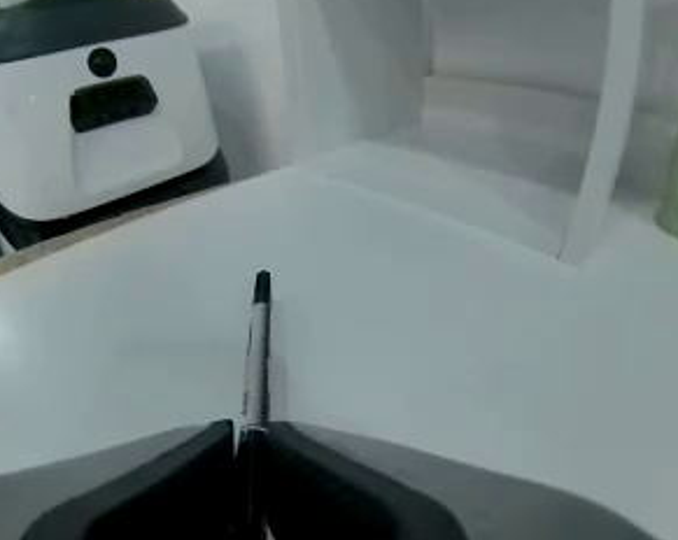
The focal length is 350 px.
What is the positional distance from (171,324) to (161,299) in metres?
0.03

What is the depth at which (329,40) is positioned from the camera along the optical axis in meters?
0.34

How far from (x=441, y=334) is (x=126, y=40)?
69.2 centimetres

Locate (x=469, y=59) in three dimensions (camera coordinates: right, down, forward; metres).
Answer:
(0.187, -0.277, 0.434)

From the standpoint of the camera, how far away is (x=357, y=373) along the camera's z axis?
166 mm

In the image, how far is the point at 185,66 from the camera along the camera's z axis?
610 millimetres

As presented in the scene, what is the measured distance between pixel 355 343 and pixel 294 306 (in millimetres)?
43

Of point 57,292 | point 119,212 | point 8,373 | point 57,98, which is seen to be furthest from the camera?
point 119,212

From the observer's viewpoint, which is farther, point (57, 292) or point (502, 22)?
point (502, 22)

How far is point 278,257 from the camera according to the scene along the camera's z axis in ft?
0.80

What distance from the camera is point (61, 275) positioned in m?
0.21

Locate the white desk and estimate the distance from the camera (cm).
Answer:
(478, 345), 18.3 cm

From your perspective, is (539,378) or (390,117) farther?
(390,117)

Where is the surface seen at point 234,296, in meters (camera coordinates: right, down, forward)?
(-0.063, 0.017, 0.206)

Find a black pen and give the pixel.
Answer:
(255, 345)

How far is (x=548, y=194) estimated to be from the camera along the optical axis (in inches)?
12.93

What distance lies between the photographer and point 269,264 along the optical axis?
23.5 cm

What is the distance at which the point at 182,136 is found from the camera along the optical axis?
0.65 m

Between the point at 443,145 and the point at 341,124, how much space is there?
0.434ft
